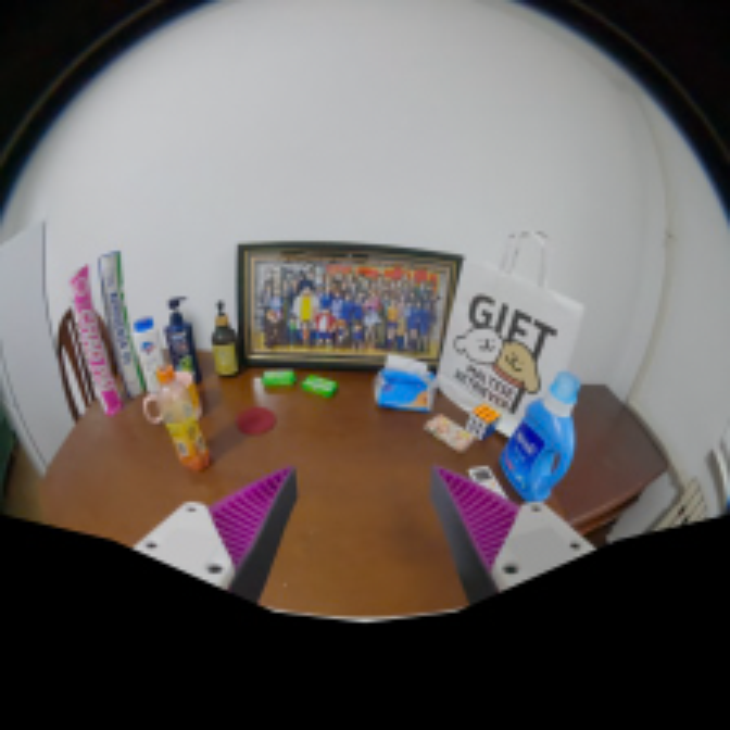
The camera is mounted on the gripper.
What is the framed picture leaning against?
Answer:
The framed picture is leaning against the white wall.
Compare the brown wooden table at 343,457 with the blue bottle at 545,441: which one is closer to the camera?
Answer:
the blue bottle
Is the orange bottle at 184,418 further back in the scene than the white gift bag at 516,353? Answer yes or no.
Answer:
no
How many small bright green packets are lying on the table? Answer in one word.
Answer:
Two
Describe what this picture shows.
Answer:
A gripper with purple ridged fingers reaches over a brown table holding various bottles, a framed group photo, a gift bag, a pack of tissues and other small items against a white wall.
